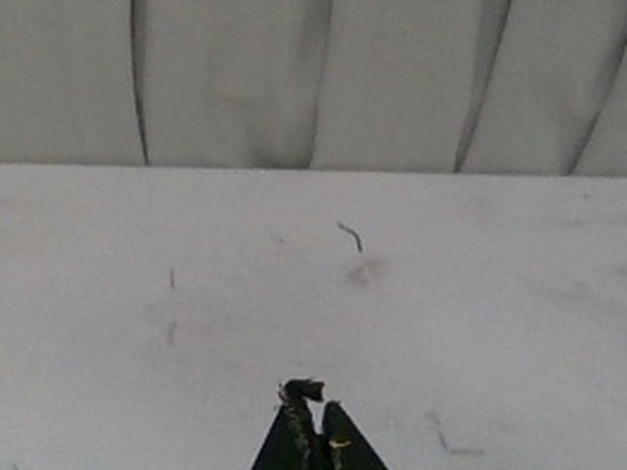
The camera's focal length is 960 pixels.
<question>Measured from the camera, is the point at (413, 139) farther than the point at (196, 285)? Reply YES or NO.</question>
<answer>YES</answer>
<question>Tell me how far into the scene the point at (418, 96) sits, measured from the camera. Measure in centimeters.</question>
<answer>roughly 65.8 centimetres</answer>
<question>Guess how far the point at (122, 110) is from the lens. Measure in centimeters.</question>
<answer>roughly 65.5 centimetres</answer>
<question>Find the depth of the point at (454, 263). Measure in centimeters.</question>
<answer>roughly 61.8 centimetres</answer>
<question>Say how far the point at (542, 130) is from the point at (413, 139). Measure in centimeters.</question>
<answer>roughly 9.0 centimetres</answer>
<question>Calculate the distance from the point at (418, 96) to the point at (196, 285). Measure in centimeters.</question>
<answer>roughly 20.5 centimetres</answer>
<question>What's the length of the vector from the point at (51, 344) to the point at (122, 110) (centimeters)?</question>
<answer>roughly 20.0 centimetres</answer>
<question>For this image, determine the depth of the point at (51, 344). Measure in centimeters.</question>
<answer>roughly 52.2 centimetres</answer>
